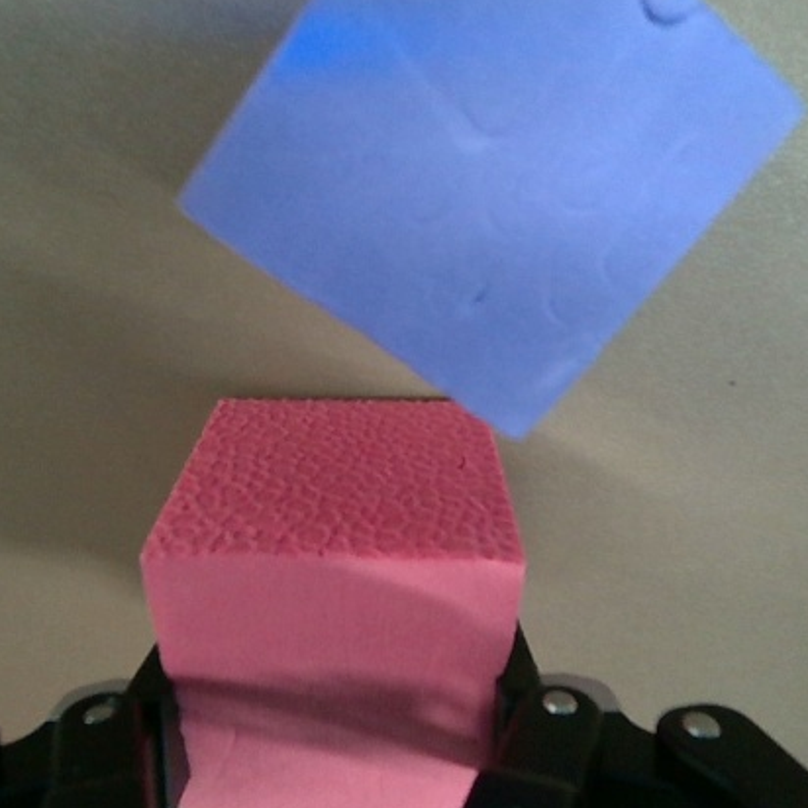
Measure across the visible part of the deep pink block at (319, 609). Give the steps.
Actual span ≈ 5.5 cm
Edge pixels: (150, 609), (516, 609)
Apparent span = 516 - 150 = 366 px
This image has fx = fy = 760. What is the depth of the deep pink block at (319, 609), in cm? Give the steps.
Distance from the camera = focal length · actual span / apparent span = 760 · 5.5 / 366 = 11.4 cm
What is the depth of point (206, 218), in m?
0.098
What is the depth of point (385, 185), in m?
0.097
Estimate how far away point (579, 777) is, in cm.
9.5
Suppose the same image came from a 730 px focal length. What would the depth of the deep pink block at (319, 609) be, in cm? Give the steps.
Distance from the camera = focal length · actual span / apparent span = 730 · 5.5 / 366 = 11.0 cm
